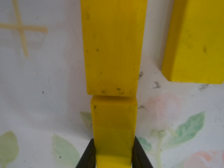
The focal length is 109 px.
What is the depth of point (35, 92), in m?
0.085
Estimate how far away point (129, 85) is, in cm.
6.0
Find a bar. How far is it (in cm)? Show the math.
Pixel: (114, 120)
Edges: (93, 139), (134, 139)
Span in pixels = 134 − 93 = 41 px
Actual span ≈ 2.9 cm
Distance from the camera = focal length × actual span / span in pixels = 109 × 2.9 / 41 = 7.7 cm
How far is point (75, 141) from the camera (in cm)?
10.3
